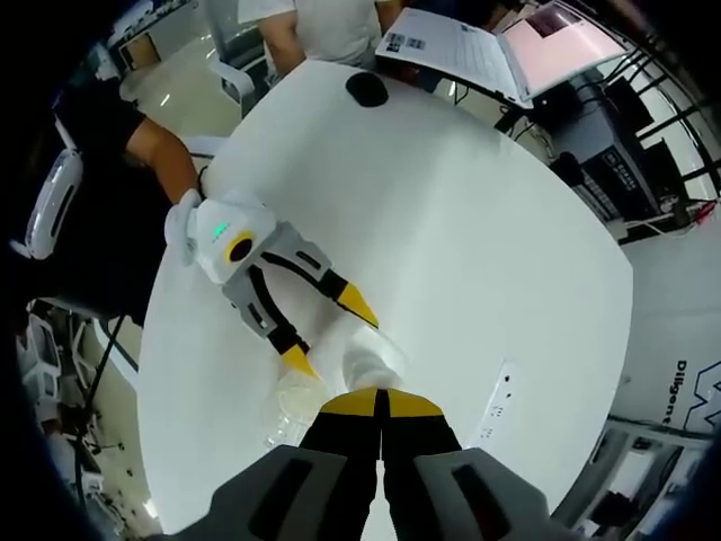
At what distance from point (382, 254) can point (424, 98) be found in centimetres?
35.9

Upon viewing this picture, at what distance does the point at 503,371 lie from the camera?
12.79 inches

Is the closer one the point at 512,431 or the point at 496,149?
the point at 512,431

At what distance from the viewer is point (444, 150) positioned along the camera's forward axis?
35.9 centimetres

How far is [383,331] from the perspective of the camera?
0.305 meters

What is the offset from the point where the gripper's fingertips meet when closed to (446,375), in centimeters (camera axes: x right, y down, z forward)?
(9.4, 8.3, 18.2)

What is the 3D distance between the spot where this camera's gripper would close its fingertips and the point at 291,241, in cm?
14.9

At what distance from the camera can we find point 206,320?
0.264 metres

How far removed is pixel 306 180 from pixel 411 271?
0.200 metres

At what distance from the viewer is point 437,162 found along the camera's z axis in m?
0.352

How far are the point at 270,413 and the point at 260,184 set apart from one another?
32.8 cm

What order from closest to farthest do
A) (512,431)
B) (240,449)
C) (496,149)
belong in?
1. (240,449)
2. (512,431)
3. (496,149)

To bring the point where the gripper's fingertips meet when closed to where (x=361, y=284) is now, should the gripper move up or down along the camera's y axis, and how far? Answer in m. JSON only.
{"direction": "up", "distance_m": 0.050}

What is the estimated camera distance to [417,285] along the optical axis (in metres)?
0.319

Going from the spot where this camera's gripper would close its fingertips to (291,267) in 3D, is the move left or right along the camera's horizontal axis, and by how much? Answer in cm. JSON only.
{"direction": "left", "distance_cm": 8.9}

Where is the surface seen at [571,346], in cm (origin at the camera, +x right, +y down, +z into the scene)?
(43.0, 14.4, 36.2)

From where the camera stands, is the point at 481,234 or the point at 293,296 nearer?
the point at 293,296

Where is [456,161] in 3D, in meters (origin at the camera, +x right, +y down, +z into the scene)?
(0.146, -0.209, 0.359)

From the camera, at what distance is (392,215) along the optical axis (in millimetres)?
326

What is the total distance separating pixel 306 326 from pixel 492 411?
32.9 centimetres

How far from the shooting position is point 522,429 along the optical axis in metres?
0.319

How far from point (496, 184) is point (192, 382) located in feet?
1.991

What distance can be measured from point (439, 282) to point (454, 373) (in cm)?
13.7

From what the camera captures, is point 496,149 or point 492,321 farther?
point 496,149

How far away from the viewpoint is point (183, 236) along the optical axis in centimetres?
14.4

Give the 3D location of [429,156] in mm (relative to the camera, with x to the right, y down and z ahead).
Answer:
(95, -210, 351)

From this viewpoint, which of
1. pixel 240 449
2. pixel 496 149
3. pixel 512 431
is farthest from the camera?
pixel 496 149
